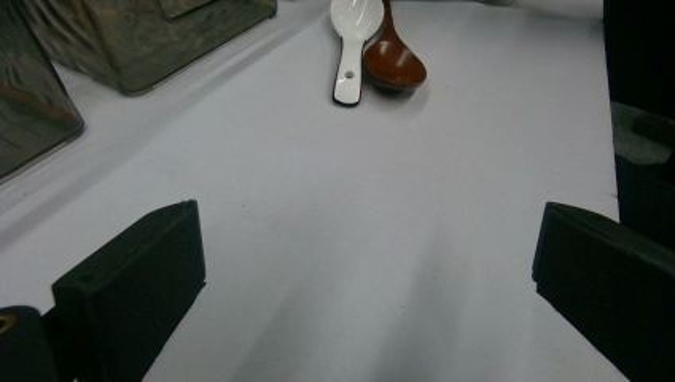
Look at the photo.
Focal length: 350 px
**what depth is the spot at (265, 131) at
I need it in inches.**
8 in or so.

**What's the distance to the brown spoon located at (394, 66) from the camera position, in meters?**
Its depth is about 0.21 m.

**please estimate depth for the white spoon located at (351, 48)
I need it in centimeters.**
That's 23 cm.

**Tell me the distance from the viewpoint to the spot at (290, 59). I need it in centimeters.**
Roughly 24 cm.

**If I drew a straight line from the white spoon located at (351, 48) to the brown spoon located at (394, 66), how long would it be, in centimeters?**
It's about 4 cm.

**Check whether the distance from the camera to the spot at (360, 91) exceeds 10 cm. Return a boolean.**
True

